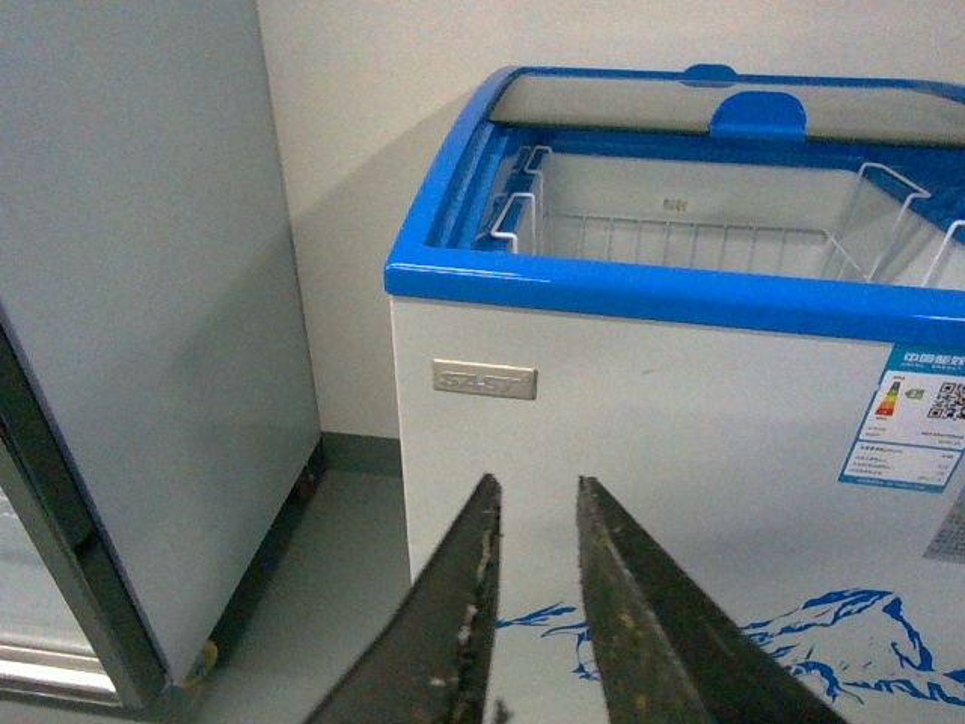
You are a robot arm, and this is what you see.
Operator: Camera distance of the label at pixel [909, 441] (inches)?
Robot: 14.9
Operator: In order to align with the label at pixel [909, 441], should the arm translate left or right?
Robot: right
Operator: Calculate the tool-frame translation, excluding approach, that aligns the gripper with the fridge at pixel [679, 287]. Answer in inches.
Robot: right by 4.2; down by 2.6
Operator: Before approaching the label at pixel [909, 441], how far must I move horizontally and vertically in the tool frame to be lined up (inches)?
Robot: right by 10.4; down by 6.2
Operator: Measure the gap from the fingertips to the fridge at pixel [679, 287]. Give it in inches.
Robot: 11.2
